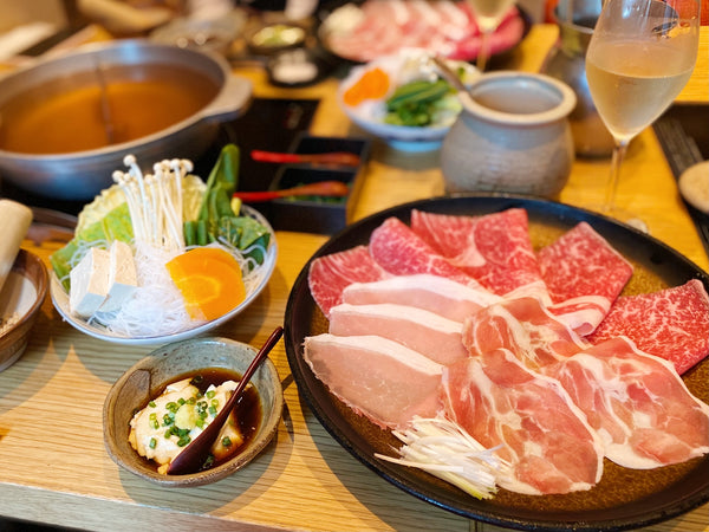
Depth reading at the raw pork belly slice at [422, 294] (inches)? Reply in plain English.
Answer:
Depth: 24.3 in.
Distance of the red meat slice at [524, 423] from the lens (inches)? Reply in plain English.
Answer:
Estimated at 20.8 in.
Quick check: how far is the white ceramic plate at [175, 336] from the brown ceramic bowl at [167, 372] (inches)? Reply in plain English.
Answer:
Somewhere around 1.0 in.
What depth would a depth sensor at the camera report for the wooden spoon at [214, 428] (inches)? Reply in plain English.
Answer:
The wooden spoon at [214, 428] sits about 21.0 in away.
The wooden spoon at [214, 428] to the red meat slice at [524, 423], how far (inches)? Reply in plain English.
Answer:
Somewhere around 7.8 in.
